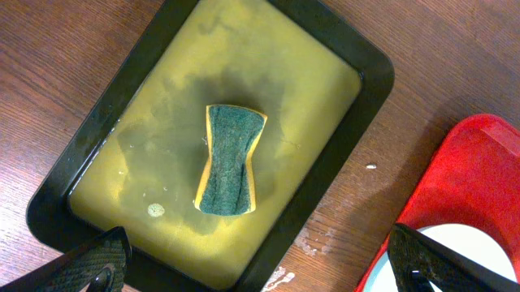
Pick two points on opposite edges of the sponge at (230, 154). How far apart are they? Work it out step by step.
True span ≈ 8.9 cm
Opposite edges: (223, 215), (237, 106)
Span in pixels = √((237 - 223)² + (215 - 106)²) = 110 px
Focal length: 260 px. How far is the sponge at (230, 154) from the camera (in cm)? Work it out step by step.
Distance = focal length · true span / span in pixels = 260 · 8.9 / 110 = 21.0 cm
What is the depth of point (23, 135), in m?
0.219
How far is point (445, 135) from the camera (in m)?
0.286
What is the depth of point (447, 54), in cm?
27.8
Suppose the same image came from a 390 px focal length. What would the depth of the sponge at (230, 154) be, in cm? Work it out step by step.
Distance = focal length · true span / span in pixels = 390 · 8.9 / 110 = 31.6 cm
